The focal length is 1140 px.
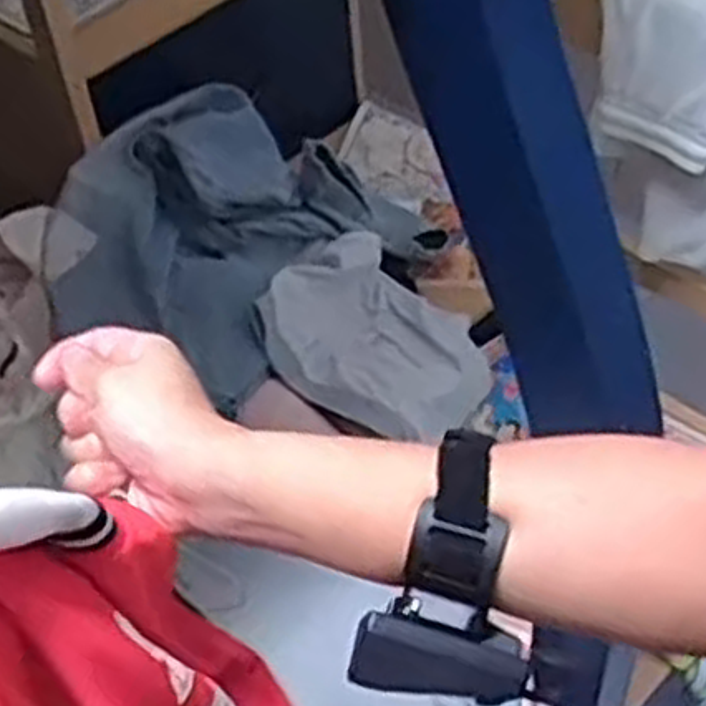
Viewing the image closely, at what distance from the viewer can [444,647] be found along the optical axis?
0.447 metres

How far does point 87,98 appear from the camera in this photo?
1230mm

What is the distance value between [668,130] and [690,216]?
12.3 centimetres

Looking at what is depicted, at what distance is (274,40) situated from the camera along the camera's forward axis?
141.3 cm

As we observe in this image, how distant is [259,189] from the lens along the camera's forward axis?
1281 millimetres

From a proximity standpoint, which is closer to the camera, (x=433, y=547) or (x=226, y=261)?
(x=433, y=547)

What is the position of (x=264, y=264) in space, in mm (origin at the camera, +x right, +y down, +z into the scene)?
(-99, -98, 1273)

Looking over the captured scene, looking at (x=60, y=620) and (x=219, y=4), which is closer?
(x=60, y=620)

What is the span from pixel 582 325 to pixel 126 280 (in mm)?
570

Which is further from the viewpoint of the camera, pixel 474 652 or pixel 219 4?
pixel 219 4

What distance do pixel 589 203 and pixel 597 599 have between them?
1.285 ft

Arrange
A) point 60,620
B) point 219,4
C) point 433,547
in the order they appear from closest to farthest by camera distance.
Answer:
point 60,620 < point 433,547 < point 219,4

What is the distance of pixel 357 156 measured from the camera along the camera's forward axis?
1.492 meters

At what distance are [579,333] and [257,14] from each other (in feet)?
2.485

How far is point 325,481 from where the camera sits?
0.454 metres

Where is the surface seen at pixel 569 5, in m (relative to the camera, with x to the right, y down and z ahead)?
(0.218, -0.349, 1.190)

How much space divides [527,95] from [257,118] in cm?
60.2

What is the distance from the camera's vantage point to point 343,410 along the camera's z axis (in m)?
1.200

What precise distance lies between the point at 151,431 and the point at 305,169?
2.841 feet

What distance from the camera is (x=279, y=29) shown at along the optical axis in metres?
1.414

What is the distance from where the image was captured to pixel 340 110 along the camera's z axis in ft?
4.839

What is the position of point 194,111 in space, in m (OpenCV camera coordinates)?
(-0.170, -0.258, 1.243)

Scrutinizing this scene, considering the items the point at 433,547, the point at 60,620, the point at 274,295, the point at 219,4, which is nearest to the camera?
the point at 60,620
